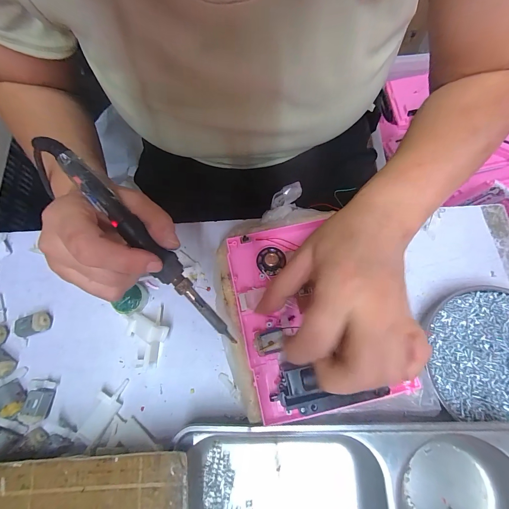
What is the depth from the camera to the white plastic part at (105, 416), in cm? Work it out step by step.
Edges: (128, 378), (85, 443)
True span across the line of sight ≈ 7.3 cm
Apparent span = √((128 − 85)² + (443 − 378)²) = 78 px
Focal length ≈ 270 px
Depth = focal length × true span ÷ apparent span = 270 × 7.3 ÷ 78 = 25.3 cm
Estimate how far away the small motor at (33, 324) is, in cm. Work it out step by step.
Edges: (13, 330), (53, 317)
True span across the line of sight ≈ 4.2 cm
Apparent span = √((53 − 13)² + (330 − 317)²) = 42 px
Depth = focal length × true span ÷ apparent span = 270 × 4.2 ÷ 42 = 27.0 cm
